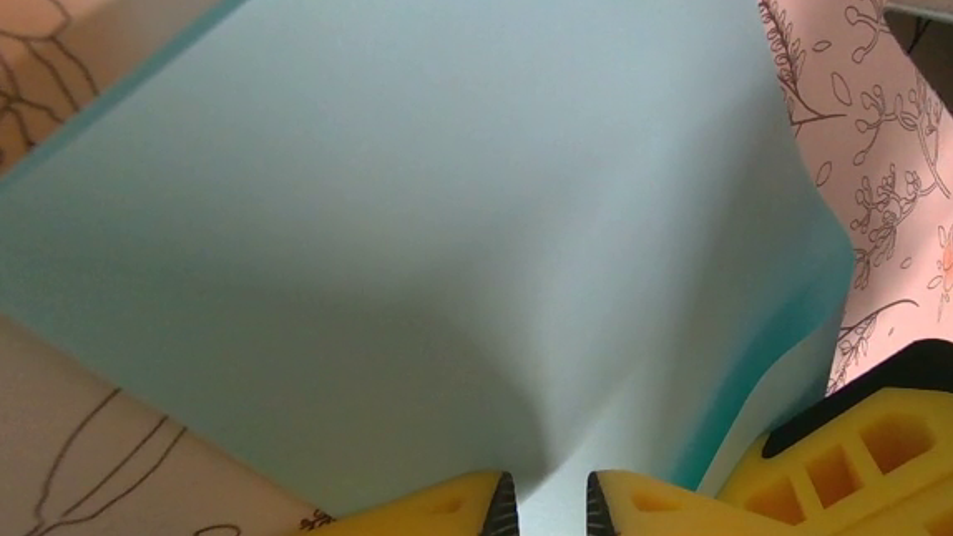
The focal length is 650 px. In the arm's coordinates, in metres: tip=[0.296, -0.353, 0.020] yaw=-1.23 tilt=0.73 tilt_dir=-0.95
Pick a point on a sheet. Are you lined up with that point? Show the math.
Sheet: pixel (498, 161)
Going straight down, the gripper lands at: (531, 485)
Error right in the picture ≈ -0.005 m
Error up in the picture ≈ 0.049 m
Picture right, in the arm's axes = (cos(yaw), sin(yaw)) = (cos(-1.23), sin(-1.23)) = (0.334, -0.942)
Picture up, in the arm's axes = (-sin(yaw), cos(yaw)) = (0.942, 0.334)
Move = error right × picture right + error up × picture up = -0.005 × (0.334, -0.942) + 0.049 × (0.942, 0.334) = (0.044, 0.021) m
Goal = tip + move = (0.296, -0.353) + (0.044, 0.021) = (0.340, -0.332) m
Distance to move = √(0.044² + 0.021²) = 0.049 m
Lined up (within 0.02 m)? 0.049 ≥ 0.02, so no
